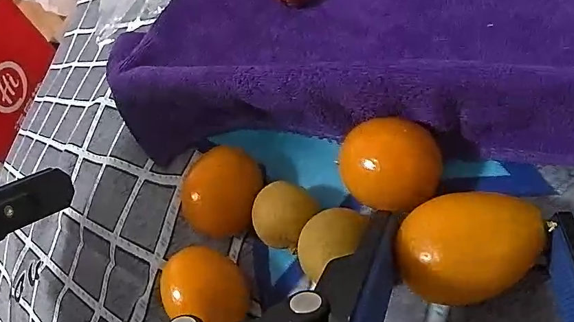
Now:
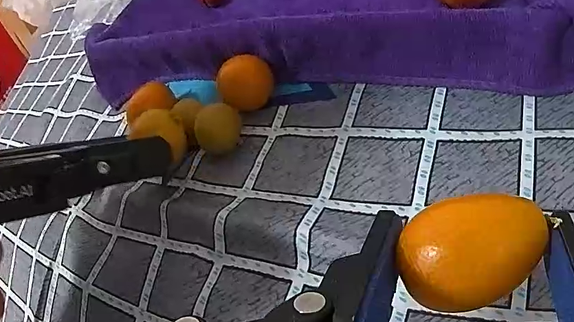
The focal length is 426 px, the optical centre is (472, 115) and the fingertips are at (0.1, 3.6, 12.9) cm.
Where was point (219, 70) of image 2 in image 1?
[344, 141]
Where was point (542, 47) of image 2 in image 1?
out of view
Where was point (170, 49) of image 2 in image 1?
[249, 98]
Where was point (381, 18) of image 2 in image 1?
out of view
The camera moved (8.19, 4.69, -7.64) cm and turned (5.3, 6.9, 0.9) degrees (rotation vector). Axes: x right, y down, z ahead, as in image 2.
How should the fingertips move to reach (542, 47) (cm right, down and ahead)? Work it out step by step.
Match in image 1: out of view, so can't triangulate
Depth by eye ≈ 18.6 cm
Right of the camera = (x − centre x) × depth ÷ focal length = (542 − 472) × 18.6 ÷ 426 = 3.1 cm
Down from the camera = (y − centre y) × depth ÷ focal length = (47 − 115) × 18.6 ÷ 426 = -3.0 cm
From the fingertips = (right, down, depth) − fingertips = (3.1, -3.0, 18.6) − (0.1, 3.6, 12.9) = (3.0, -6.6, 5.7) cm
Would the fingertips close on that exact spot? no
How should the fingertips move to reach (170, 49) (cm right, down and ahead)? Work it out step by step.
Match in image 1: (249, 98)
Lens distortion: too large to triangulate
Depth by eye ≈ 20.9 cm
Right of the camera ≈ -18.4 cm
Down from the camera ≈ -4.0 cm
From the fingertips = (right, down, depth) − fingertips = (-18.4, -4.0, 20.9) − (0.1, 3.6, 12.9) = (-18.5, -7.6, 8.0) cm
Would the fingertips close on that exact spot? no
